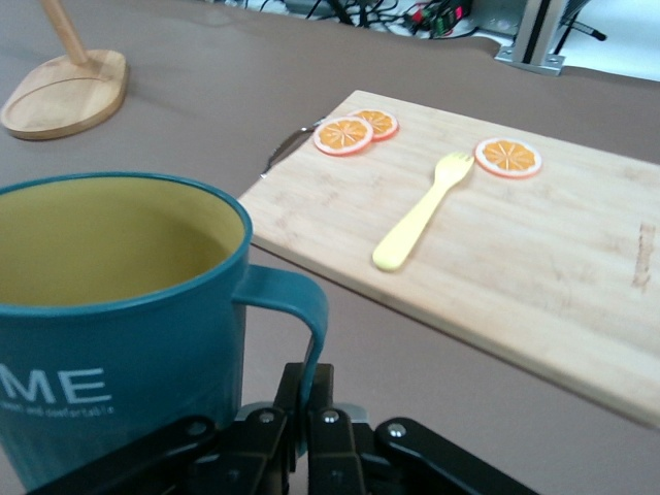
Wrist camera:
Identify whichever of pixel (232, 163) and pixel (533, 268) lies farther from the camera. Use a full sentence. -> As for pixel (232, 163) and pixel (533, 268), the farther away is pixel (232, 163).
Give me the range from the camera to pixel (402, 127). (in centimeters) Use a full sentence. -> The camera sees pixel (402, 127) at a depth of 40.7 centimetres.
From this vantage point, how far off is pixel (239, 130)? (in centimeters) Use a full sentence. -> In camera coordinates, pixel (239, 130) has a depth of 44.5 centimetres.
Distance between pixel (50, 418) and pixel (143, 117) please
(in centimeters) Use a full sentence. -> The distance of pixel (50, 418) from pixel (143, 117) is about 45.8 centimetres.
From the camera, how far is pixel (143, 117)? (in centimeters) Use a full sentence. -> Measured from the camera, pixel (143, 117) is 47.5 centimetres away.
